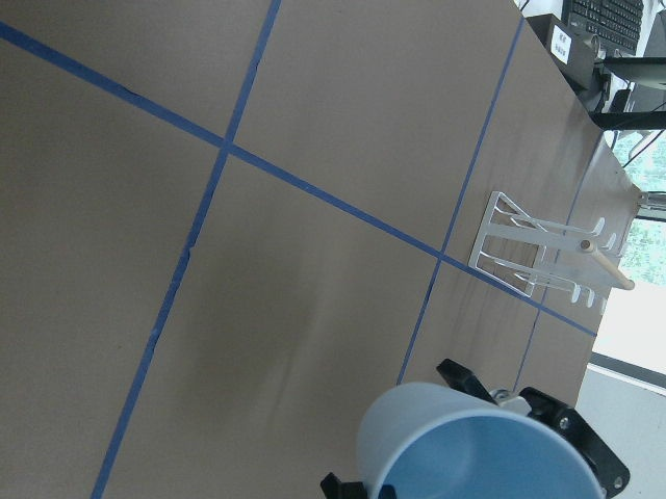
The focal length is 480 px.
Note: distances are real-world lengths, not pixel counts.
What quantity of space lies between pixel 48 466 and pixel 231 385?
0.174 metres

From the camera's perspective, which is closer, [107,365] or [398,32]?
[107,365]

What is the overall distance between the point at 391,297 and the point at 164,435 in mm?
333

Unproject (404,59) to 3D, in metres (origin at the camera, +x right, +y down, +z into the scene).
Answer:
(0.087, -0.236, 0.592)

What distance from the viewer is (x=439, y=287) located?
73.7 centimetres

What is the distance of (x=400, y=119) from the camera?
60.7 centimetres

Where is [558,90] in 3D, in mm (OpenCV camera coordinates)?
(406, -292, 873)

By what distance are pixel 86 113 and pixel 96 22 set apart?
0.068 meters

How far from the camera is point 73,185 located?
37.2 cm

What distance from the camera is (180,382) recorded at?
468mm

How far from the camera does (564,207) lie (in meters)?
0.988

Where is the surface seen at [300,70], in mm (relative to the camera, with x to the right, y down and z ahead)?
(-34, -186, 493)

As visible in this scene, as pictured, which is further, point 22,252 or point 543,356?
point 543,356

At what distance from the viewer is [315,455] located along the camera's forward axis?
0.621 metres

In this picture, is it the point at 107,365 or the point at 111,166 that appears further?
the point at 107,365

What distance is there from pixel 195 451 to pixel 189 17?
0.413 meters

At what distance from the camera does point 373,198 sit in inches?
23.70

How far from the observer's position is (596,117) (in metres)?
1.129

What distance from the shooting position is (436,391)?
0.936ft

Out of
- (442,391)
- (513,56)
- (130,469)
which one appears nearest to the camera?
(442,391)

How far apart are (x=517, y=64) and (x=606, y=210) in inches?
22.02

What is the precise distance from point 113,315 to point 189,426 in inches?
5.79

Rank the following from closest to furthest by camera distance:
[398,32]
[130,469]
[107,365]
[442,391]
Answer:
1. [442,391]
2. [107,365]
3. [130,469]
4. [398,32]
